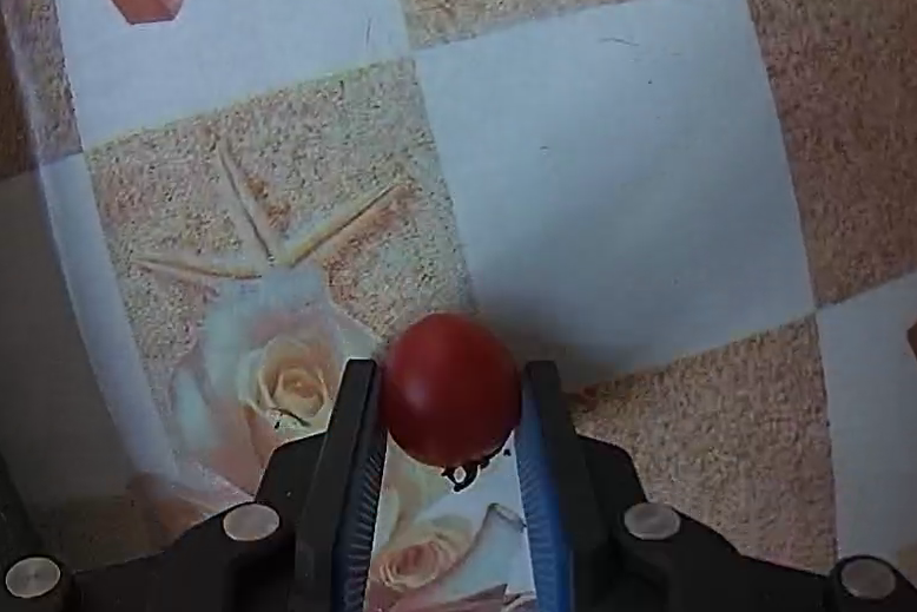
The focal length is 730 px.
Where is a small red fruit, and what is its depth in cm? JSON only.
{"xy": [448, 388], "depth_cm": 10.4}
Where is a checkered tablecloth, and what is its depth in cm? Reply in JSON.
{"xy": [582, 132], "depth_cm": 12.1}
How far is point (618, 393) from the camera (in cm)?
12.3
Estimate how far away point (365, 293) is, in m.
0.120
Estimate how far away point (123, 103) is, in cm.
11.8
